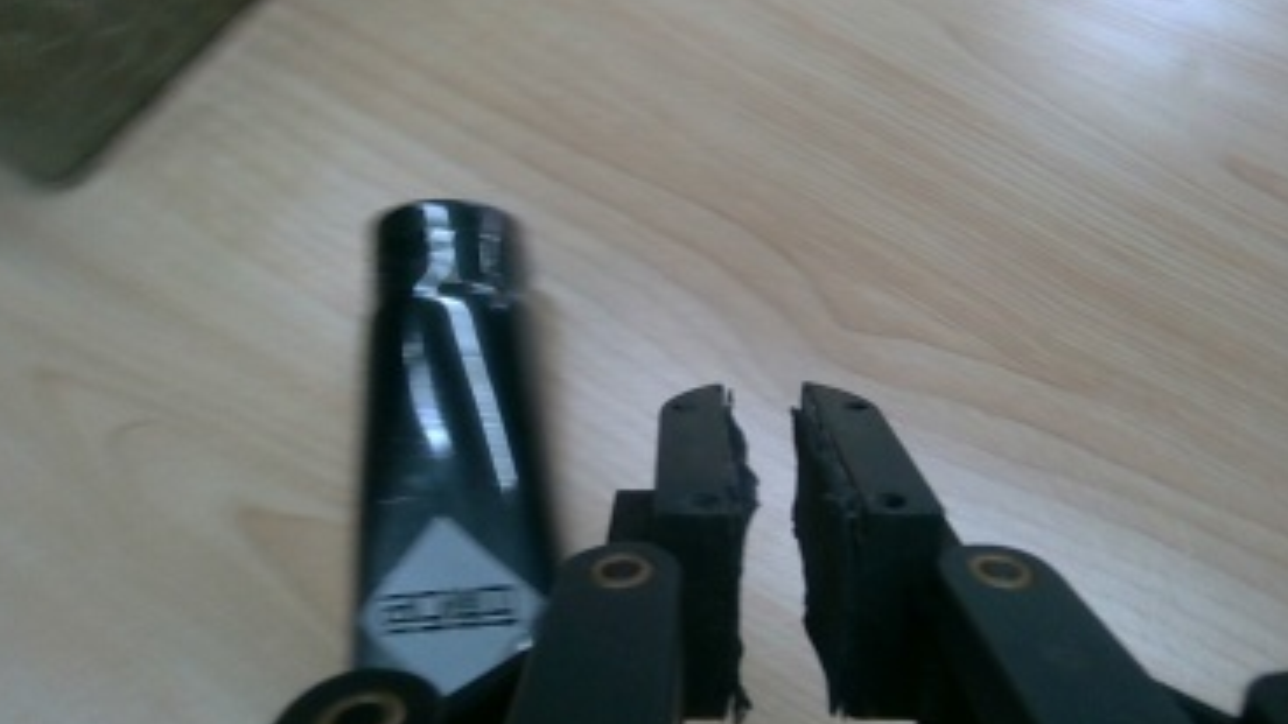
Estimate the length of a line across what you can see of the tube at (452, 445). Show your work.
Actual size ≈ 3.7 cm
Edges: (367, 441), (541, 451)
Size in the image = √((541 - 367)² + (451 - 441)²) = 174 px
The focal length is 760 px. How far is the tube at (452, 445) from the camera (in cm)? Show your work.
Depth = focal length · actual size / size in the image = 760 · 3.7 / 174 = 16.2 cm
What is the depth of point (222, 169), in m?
0.22
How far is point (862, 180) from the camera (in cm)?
21.8
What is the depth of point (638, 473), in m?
0.19
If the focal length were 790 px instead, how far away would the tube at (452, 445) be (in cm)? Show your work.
Depth = focal length · actual size / size in the image = 790 · 3.7 / 174 = 16.8 cm
